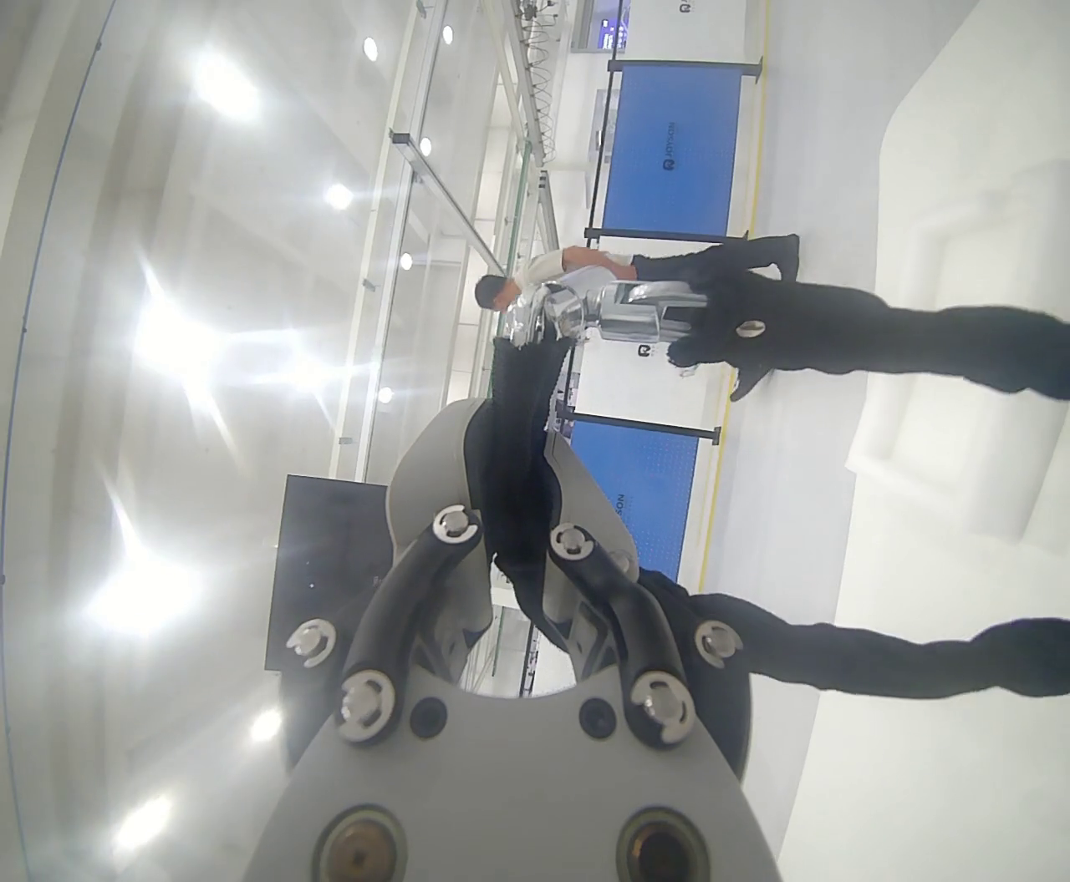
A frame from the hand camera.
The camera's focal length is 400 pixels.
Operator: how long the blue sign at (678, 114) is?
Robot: Somewhere around 4.3 feet.
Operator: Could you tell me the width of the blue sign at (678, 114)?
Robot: My estimate is 3.0 feet.
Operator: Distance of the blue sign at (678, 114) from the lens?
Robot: 9.5 feet or so.
